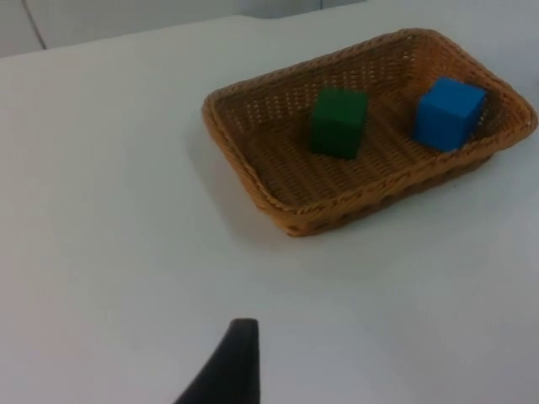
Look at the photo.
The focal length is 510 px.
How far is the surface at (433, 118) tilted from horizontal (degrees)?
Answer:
90
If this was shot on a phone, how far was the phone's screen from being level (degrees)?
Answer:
41
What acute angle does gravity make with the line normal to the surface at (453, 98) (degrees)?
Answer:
1
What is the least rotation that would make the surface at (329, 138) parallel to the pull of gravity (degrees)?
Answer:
1
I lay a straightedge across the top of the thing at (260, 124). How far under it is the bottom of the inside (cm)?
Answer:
5.6
